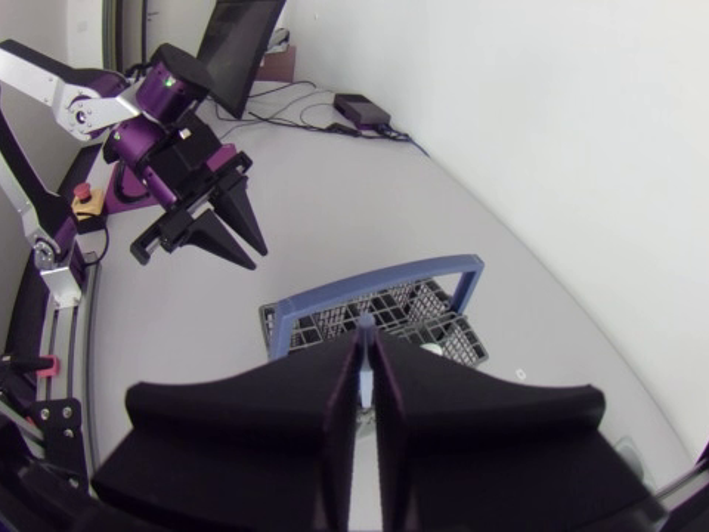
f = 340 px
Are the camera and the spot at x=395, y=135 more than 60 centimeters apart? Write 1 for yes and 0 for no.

1

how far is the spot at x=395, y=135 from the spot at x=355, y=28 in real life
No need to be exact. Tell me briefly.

Approximately 66 centimeters.

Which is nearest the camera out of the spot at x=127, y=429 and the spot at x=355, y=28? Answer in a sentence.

The spot at x=127, y=429 sits closer.

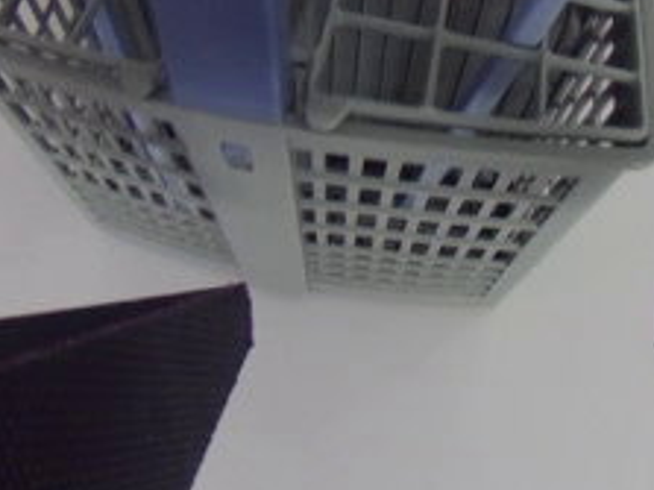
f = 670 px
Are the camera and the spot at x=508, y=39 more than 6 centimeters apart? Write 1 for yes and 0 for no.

1

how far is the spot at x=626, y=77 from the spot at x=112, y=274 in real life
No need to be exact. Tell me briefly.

Approximately 18 centimeters.

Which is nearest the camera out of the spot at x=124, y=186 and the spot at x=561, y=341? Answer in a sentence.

The spot at x=124, y=186 sits closer.

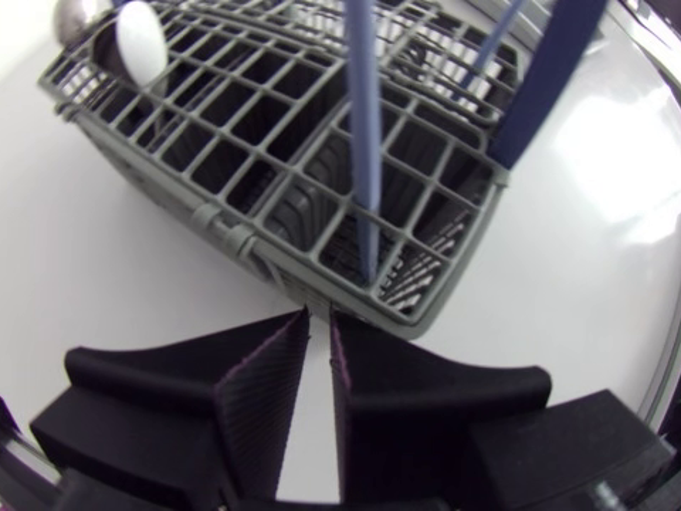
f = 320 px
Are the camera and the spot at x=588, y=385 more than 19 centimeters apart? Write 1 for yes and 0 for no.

1

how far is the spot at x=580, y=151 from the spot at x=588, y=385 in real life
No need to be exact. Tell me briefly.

Approximately 32 centimeters.

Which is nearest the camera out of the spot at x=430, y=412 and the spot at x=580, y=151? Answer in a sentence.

The spot at x=430, y=412 sits closer.

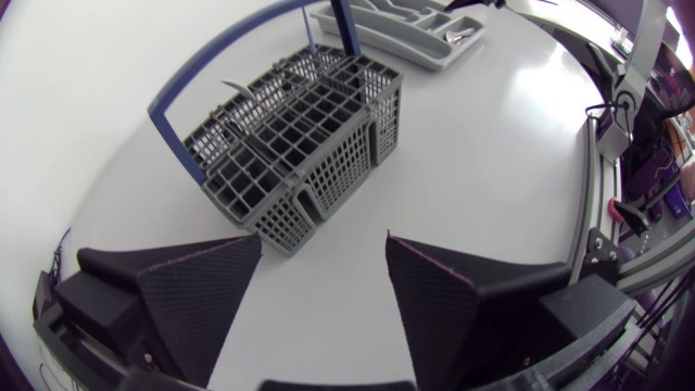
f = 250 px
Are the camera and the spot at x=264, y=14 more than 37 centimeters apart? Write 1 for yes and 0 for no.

0

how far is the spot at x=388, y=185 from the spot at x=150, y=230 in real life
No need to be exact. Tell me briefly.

Approximately 40 centimeters.

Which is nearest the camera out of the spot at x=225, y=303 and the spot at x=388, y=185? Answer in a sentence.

The spot at x=225, y=303 sits closer.

